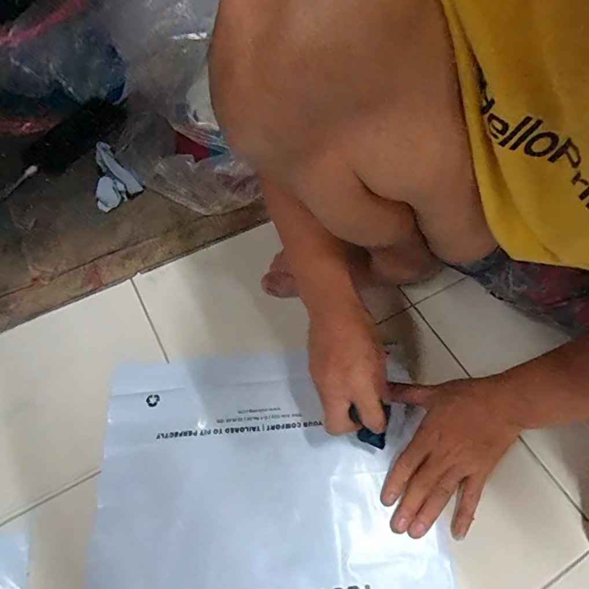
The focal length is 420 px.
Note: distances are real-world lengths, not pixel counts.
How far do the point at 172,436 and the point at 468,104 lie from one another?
0.403 m

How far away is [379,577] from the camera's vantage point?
15.37 inches

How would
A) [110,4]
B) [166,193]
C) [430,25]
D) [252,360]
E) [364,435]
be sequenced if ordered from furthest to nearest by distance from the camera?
[110,4], [166,193], [252,360], [364,435], [430,25]

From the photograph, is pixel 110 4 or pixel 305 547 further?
pixel 110 4

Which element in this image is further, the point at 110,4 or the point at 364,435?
the point at 110,4

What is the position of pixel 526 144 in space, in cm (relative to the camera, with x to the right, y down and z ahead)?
(11.8, -7.6, 21.4)

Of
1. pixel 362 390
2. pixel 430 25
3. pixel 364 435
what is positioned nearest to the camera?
pixel 430 25

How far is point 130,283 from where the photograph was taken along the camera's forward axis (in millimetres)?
546

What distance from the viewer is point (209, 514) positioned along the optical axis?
0.415 metres

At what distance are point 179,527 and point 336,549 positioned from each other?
152 millimetres

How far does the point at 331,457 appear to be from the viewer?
442 millimetres

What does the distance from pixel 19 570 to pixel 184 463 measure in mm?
172

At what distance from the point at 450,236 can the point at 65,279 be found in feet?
1.529

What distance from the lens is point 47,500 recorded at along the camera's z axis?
1.373 feet

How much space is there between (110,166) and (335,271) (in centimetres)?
38.9

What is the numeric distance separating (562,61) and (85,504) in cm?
50.6

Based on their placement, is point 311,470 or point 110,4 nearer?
point 311,470

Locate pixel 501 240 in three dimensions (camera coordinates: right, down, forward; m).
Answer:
(0.147, -0.038, 0.298)

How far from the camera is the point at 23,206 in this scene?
1.949ft

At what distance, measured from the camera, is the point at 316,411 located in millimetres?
464

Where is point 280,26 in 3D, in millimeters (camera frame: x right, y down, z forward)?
(-6, -112, 176)

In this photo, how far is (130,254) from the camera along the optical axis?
0.570 m

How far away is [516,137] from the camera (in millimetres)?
214
